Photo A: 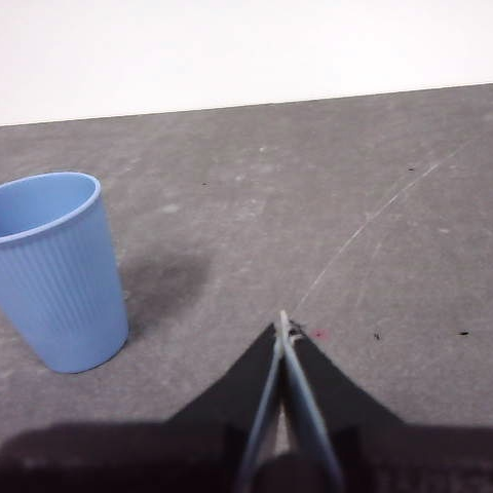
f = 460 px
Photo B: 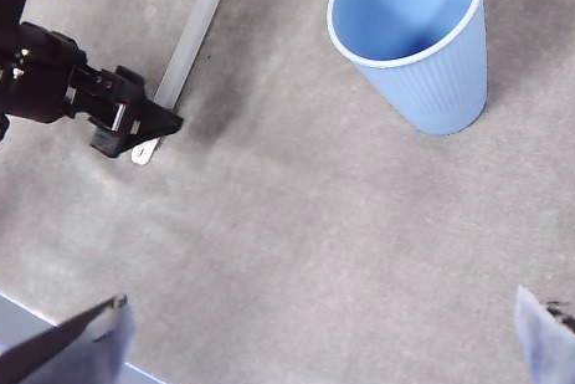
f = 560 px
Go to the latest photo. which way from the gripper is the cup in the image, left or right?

right

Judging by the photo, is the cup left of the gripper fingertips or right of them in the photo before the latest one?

left

